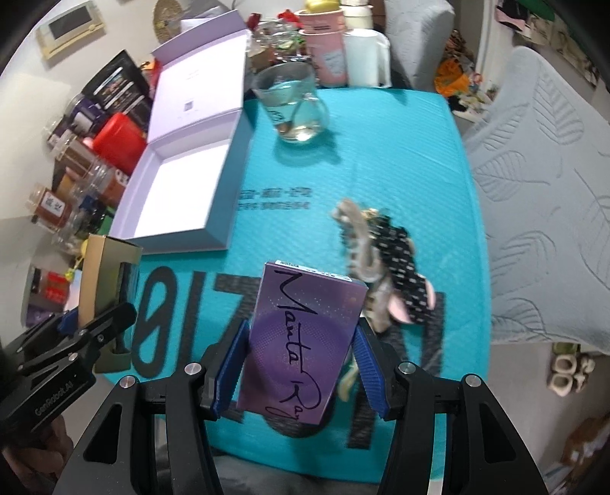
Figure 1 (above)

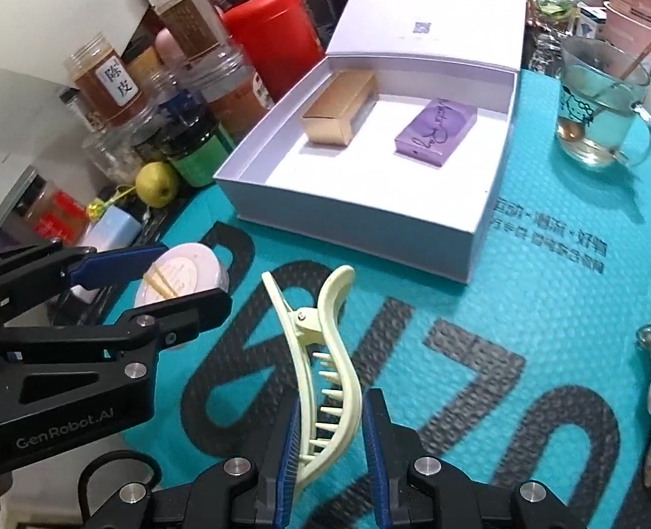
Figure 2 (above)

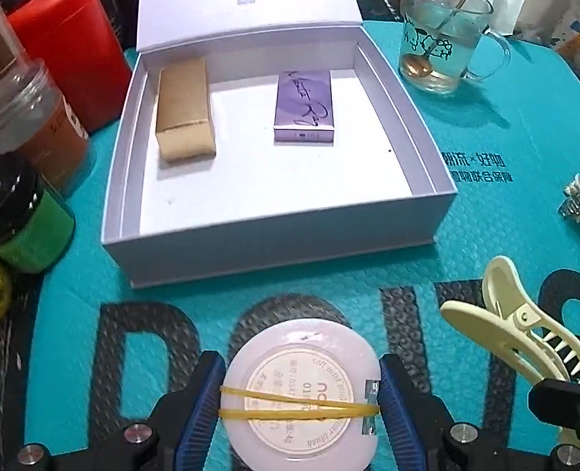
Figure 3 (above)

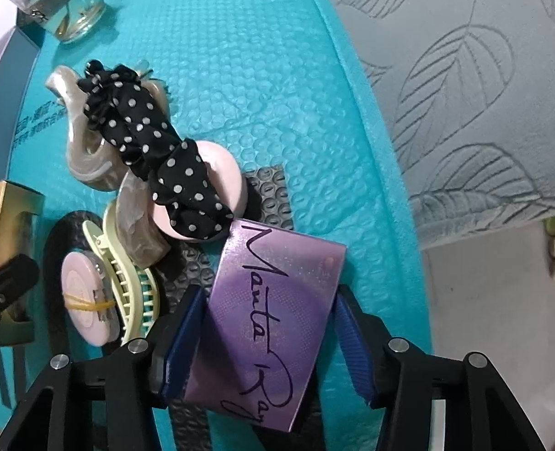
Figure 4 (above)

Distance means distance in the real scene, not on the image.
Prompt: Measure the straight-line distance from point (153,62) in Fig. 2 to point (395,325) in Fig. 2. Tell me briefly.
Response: That's roughly 442 mm.

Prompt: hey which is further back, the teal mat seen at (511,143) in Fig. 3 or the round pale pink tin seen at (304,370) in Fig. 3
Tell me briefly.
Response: The teal mat is more distant.

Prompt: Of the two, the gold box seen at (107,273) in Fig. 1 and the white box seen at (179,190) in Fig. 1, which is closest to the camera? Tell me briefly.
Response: It's the gold box.

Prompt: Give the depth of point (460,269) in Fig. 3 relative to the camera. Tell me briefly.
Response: Around 250 mm.

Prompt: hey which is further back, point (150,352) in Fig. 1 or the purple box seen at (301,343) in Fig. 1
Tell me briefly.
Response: Farther: point (150,352) in Fig. 1

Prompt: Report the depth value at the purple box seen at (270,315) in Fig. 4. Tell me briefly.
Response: The depth is 105 mm.

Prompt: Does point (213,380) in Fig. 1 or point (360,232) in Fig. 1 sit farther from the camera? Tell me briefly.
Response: That would be point (360,232) in Fig. 1.

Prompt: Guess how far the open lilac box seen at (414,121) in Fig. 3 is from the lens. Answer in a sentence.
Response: The camera is 261 mm from the open lilac box seen at (414,121) in Fig. 3.

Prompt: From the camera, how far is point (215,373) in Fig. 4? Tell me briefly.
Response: Estimated at 103 mm.

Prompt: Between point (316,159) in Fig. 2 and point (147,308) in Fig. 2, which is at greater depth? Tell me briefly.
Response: That would be point (316,159) in Fig. 2.

